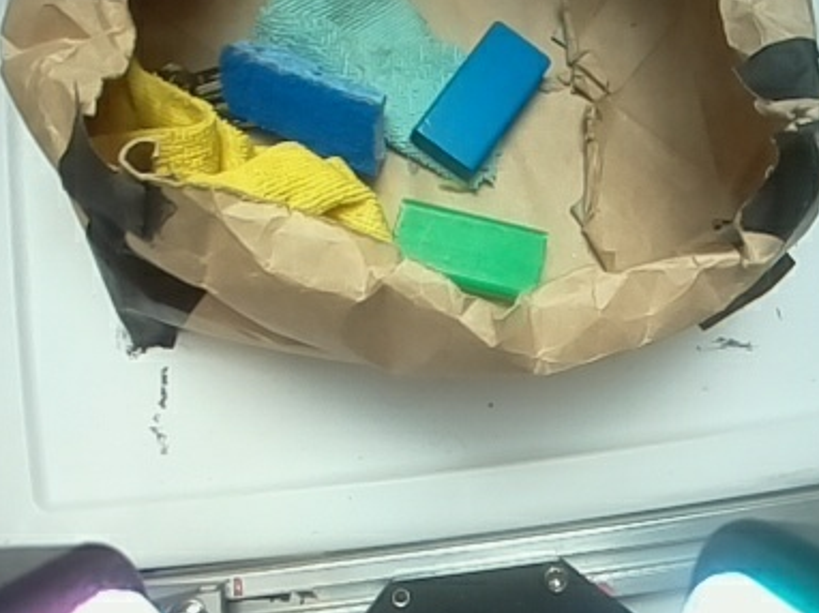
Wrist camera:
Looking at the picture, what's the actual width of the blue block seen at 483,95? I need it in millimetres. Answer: approximately 30 mm
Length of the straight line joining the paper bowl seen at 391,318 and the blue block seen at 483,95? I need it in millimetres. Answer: approximately 140 mm
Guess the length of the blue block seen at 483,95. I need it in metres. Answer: approximately 0.063 m
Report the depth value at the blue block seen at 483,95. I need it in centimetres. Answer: approximately 28.5 cm
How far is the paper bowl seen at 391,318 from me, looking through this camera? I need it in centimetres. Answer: approximately 18.8 cm
